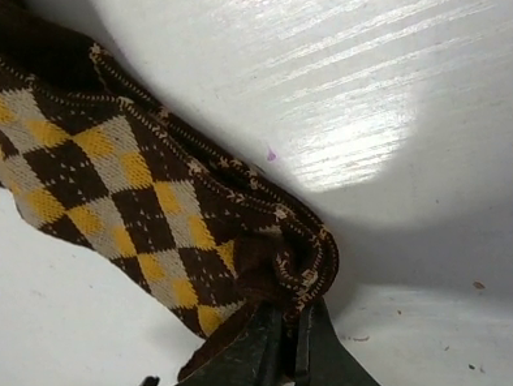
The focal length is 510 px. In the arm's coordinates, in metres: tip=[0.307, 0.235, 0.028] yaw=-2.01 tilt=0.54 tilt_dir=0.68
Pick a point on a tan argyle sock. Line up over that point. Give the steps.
Tan argyle sock: at (7, 99)
Going straight down, the gripper lands at: (323, 272)
Offset right in the picture ≈ -0.095 m
Offset up in the picture ≈ 0.047 m
Picture right, in the arm's axes = (cos(yaw), sin(yaw)) = (cos(-2.01), sin(-2.01)) = (-0.425, -0.905)
Picture up, in the arm's axes = (-sin(yaw), cos(yaw)) = (0.905, -0.425)
Move = offset right * picture right + offset up * picture up = -0.095 * (-0.425, -0.905) + 0.047 * (0.905, -0.425) = (0.083, 0.066) m
Target = tip + move = (0.307, 0.235) + (0.083, 0.066) = (0.390, 0.301) m
Distance to move = sqrt(0.083^2 + 0.066^2) = 0.106 m
Lined up before moving (within 0.02 m)? 0.106 >= 0.02, so no
